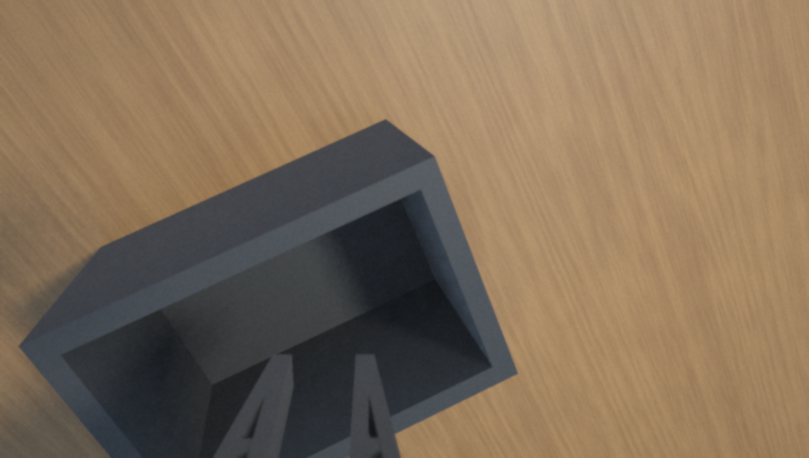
Teleop check — nudging the hand 3.6 cm forward, would it still be short of the bin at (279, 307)? (yes/no) yes
Which way is the spot at (408, 440) from the fingertips, left or right, and how far? Answer in a sentence. Compared with the fingertips, the spot at (408, 440) sits off to the side by 2.3 cm right.
Relative to my gripper, is the bin on the left or the right? Answer in a sentence. Aligning the TCP with the bin requires a shift to the left.
